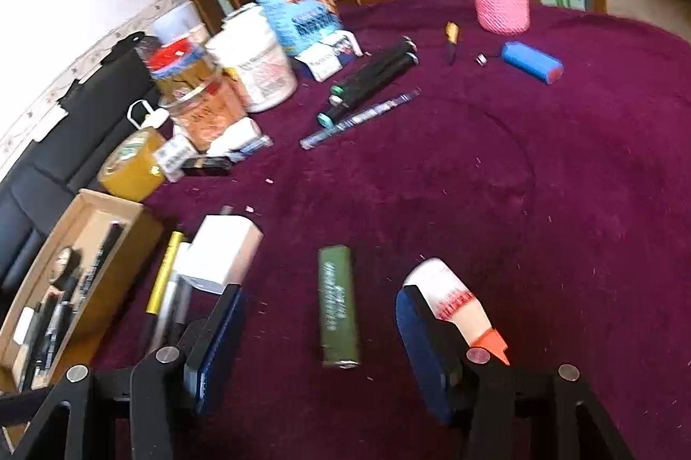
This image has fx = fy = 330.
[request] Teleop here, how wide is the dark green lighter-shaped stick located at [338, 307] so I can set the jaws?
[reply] ~21 mm
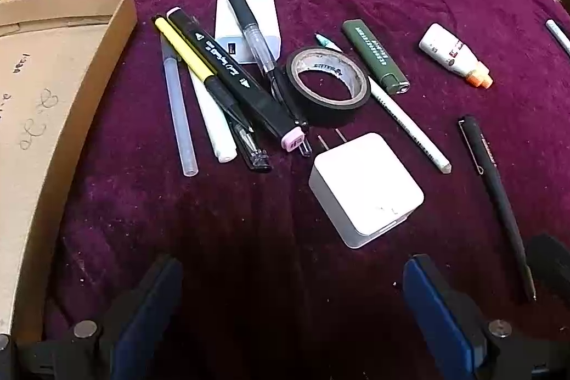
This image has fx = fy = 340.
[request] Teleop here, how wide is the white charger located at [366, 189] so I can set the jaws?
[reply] ~50 mm
